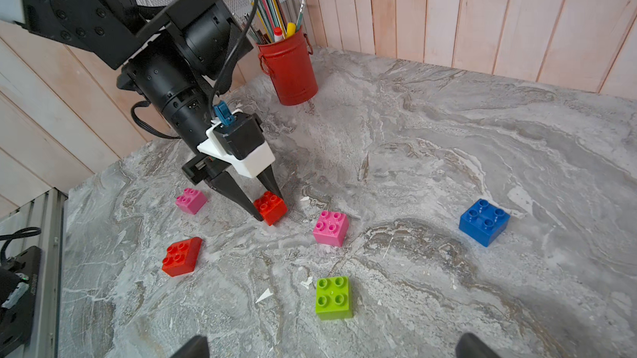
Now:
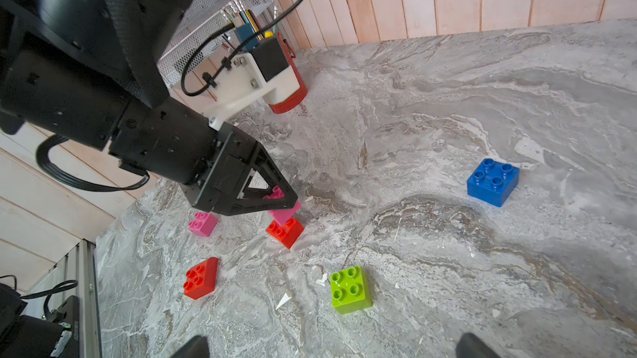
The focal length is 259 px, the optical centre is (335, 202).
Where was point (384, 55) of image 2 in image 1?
[399, 73]
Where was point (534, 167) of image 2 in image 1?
[523, 216]
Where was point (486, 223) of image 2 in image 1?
[471, 260]
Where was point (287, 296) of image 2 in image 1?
[269, 292]
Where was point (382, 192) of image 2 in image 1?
[377, 208]
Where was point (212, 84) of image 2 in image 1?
moved
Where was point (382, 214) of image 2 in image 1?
[374, 230]
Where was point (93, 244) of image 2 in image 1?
[65, 196]
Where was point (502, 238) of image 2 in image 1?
[484, 276]
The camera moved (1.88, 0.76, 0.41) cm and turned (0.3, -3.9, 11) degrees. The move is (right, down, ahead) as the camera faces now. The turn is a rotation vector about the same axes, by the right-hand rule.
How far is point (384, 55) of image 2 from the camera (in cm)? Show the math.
In image 1: (399, 73)
Lens distortion: small, but non-square pixels can throw off triangulation
Depth ≈ 52.1 cm
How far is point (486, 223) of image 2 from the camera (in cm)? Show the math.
In image 1: (471, 260)
Lens distortion: small
With the camera's turn undone = (471, 260) rotated by (-0.3, 3.9, -11) degrees = (504, 234)
Shift in x = 504 - 486 = 18 px
Pixels from centre = 504 - 335 = 169 px
Depth = (focal length · move right - pixels from centre · move ahead) / shift = (259 · 1.88 - 169 · 0.41) / 18 = (486.92 - 69.29) / 18 = 417.63 / 18 = 23.2 cm
